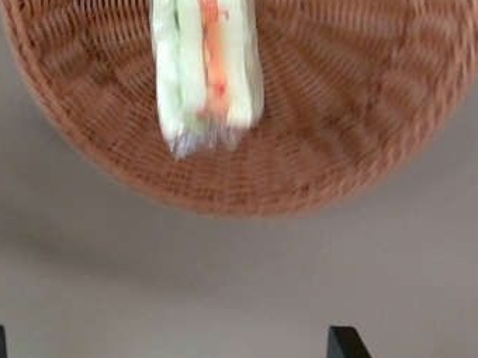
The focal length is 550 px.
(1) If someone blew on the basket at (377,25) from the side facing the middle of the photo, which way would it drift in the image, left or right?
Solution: Right
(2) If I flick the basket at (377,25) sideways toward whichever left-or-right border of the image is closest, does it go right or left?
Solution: Right
